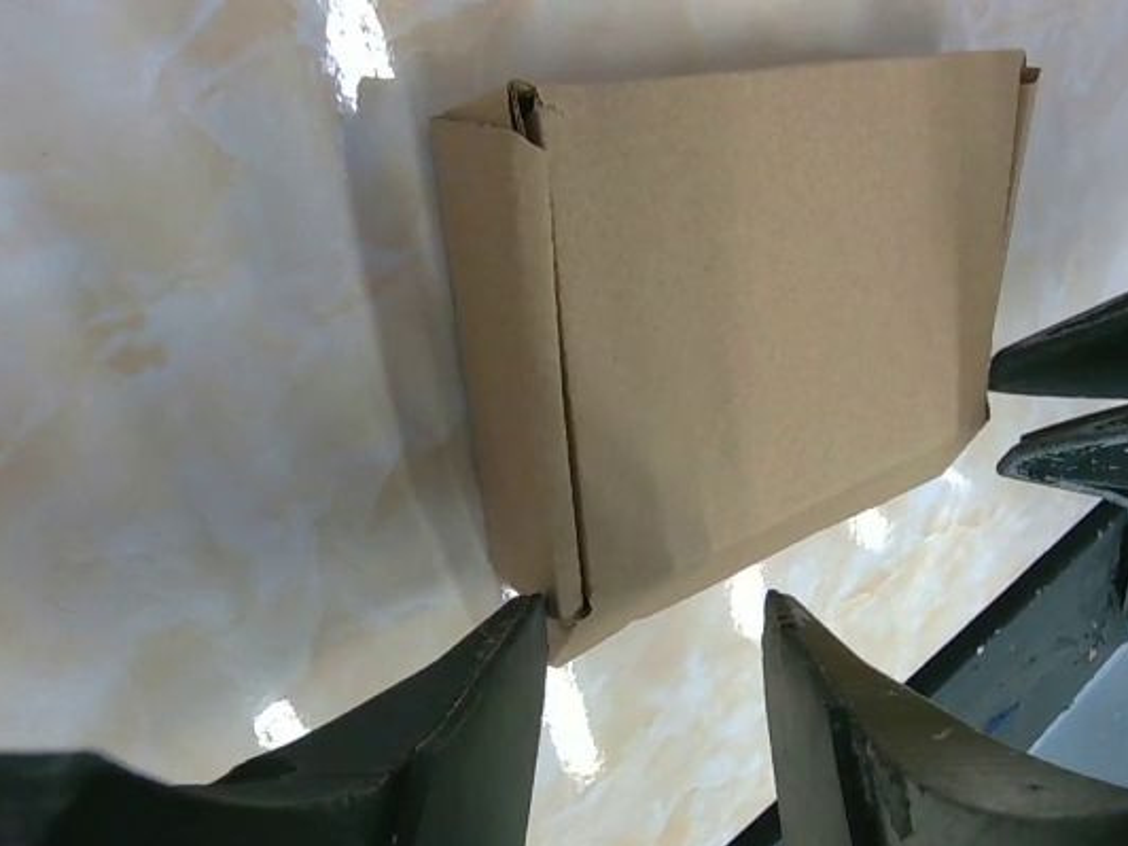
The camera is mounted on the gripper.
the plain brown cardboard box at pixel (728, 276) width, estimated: 8.8 cm
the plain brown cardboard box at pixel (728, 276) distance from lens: 14.0 cm
